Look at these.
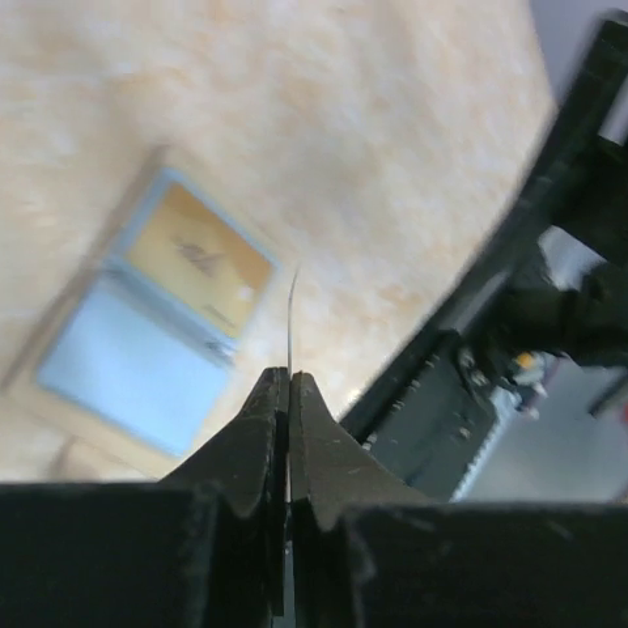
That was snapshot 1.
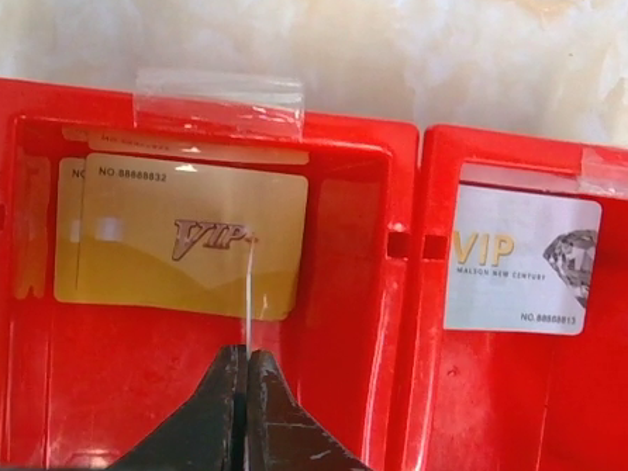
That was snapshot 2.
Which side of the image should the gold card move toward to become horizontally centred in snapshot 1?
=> right
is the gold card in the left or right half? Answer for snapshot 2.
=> left
